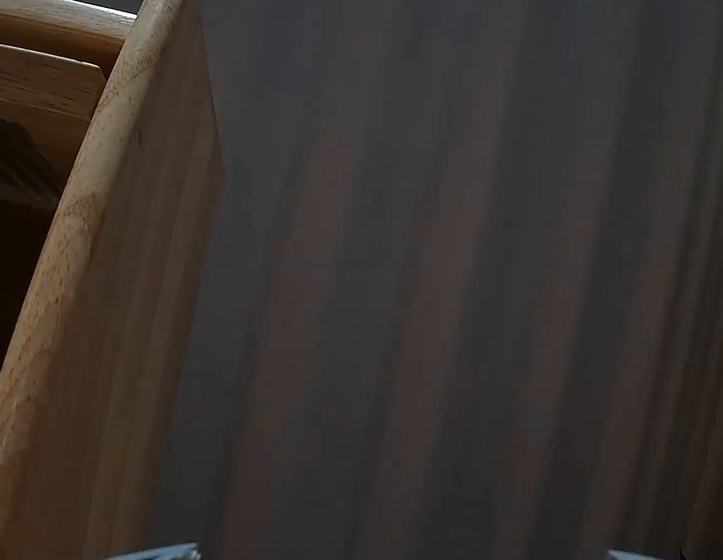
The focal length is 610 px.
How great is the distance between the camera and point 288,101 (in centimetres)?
111.4

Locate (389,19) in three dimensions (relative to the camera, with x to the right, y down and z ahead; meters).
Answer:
(0.049, -0.479, 1.148)

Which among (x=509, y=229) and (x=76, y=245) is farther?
(x=509, y=229)

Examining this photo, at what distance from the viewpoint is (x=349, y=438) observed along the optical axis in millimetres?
1020

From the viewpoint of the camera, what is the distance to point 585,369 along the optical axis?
3.518 ft

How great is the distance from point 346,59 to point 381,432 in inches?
26.13

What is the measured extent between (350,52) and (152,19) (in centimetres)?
96.2

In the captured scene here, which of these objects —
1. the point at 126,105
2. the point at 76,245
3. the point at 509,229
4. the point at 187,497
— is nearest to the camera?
the point at 76,245

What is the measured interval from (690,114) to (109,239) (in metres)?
1.242

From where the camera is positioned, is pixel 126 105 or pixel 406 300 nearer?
pixel 126 105

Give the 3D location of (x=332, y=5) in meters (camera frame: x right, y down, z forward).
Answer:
(-0.055, -0.503, 1.151)

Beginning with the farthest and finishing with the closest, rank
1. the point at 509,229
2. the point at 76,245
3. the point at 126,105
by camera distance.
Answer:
1. the point at 509,229
2. the point at 126,105
3. the point at 76,245

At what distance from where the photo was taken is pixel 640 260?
1107mm

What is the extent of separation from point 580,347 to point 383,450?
15.91 inches

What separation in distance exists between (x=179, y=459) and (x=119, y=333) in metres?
0.836

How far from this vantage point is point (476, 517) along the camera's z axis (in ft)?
3.345

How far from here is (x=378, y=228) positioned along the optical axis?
108.0 cm

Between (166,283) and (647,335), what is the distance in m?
1.012

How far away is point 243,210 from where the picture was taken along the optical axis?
3.511ft

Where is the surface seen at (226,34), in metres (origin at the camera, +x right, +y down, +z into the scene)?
(-0.240, -0.437, 1.119)

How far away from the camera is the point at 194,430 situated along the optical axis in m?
0.998

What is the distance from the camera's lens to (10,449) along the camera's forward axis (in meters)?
0.155

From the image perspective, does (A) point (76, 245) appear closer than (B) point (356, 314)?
Yes
